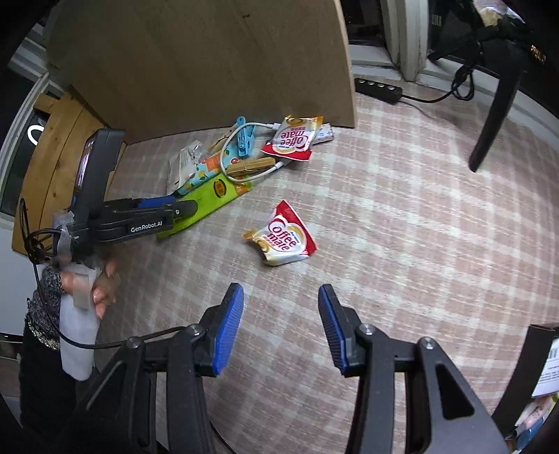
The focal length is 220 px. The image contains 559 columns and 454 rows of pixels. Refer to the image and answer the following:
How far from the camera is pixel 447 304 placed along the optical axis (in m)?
0.149

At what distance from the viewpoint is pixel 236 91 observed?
0.218m

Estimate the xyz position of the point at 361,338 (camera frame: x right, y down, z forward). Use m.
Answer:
(0.032, 0.041, 0.072)

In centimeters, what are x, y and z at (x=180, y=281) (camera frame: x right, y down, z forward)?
(-13.5, 6.6, 26.2)

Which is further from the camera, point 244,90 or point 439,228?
point 244,90

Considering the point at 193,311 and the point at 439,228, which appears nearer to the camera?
the point at 439,228

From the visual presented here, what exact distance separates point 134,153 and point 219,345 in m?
0.511

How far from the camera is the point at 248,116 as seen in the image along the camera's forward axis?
25.7 centimetres

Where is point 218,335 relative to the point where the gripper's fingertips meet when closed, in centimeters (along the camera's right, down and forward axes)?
(-2.6, 0.5, -5.3)

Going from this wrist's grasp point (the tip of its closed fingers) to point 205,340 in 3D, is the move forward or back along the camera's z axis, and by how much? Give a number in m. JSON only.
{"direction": "back", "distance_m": 0.056}

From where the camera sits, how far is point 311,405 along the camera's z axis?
171mm

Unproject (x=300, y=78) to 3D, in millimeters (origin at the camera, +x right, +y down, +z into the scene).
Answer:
(20, -159, 180)

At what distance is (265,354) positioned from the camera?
202mm

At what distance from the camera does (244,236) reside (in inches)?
9.26

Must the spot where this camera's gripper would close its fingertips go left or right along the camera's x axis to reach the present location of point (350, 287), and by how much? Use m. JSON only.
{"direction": "right", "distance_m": 0.064}

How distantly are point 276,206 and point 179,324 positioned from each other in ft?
0.669

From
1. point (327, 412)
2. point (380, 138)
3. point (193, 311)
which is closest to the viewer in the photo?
point (327, 412)

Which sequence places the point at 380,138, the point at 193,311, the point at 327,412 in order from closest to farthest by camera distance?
the point at 327,412, the point at 380,138, the point at 193,311

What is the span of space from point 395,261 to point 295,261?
0.099 metres

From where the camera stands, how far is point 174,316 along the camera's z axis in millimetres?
256

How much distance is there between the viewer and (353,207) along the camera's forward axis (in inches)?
8.02

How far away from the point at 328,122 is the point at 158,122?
0.302m

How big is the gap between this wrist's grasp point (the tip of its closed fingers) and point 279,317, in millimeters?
92

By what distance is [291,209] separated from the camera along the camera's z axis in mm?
221

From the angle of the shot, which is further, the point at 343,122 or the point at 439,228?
the point at 343,122

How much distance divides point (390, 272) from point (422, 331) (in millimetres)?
69

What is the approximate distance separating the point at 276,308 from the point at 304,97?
229 millimetres
